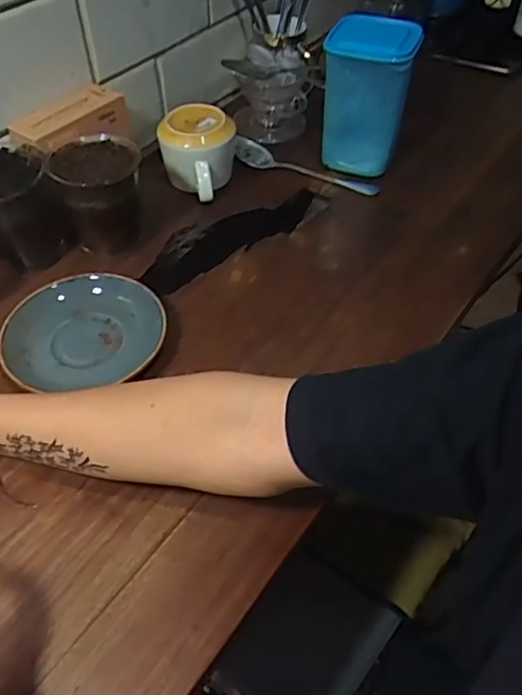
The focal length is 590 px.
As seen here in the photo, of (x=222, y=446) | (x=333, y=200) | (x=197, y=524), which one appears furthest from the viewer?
(x=333, y=200)

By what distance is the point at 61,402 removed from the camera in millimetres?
398

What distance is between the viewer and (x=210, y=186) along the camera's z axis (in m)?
0.669

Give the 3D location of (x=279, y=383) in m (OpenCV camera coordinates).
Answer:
(0.012, 0.022, 0.372)

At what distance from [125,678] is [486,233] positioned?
0.529m

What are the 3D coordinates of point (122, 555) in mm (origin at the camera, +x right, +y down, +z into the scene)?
(-97, 145, 412)

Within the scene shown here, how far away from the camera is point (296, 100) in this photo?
2.317 feet

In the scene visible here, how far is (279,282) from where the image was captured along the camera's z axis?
0.581 metres

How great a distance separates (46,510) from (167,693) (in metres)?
0.154

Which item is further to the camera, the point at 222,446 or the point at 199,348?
the point at 199,348

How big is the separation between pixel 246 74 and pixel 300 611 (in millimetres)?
614

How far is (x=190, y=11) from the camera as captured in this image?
27.38 inches

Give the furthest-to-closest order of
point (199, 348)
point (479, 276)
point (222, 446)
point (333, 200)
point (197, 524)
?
point (333, 200) > point (479, 276) > point (199, 348) > point (197, 524) > point (222, 446)

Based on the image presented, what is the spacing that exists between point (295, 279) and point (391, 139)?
0.731 feet

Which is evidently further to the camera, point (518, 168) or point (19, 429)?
point (518, 168)

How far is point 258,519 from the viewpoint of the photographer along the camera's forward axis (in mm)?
428

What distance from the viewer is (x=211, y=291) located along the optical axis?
571 mm

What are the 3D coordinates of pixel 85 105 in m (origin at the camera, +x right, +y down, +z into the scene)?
(-0.181, -0.250, 0.606)

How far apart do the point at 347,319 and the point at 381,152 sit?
0.237 meters

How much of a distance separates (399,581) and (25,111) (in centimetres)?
62.3

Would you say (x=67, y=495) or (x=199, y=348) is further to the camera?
(x=199, y=348)

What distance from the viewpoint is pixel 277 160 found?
2.375 ft

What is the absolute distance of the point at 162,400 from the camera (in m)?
0.382
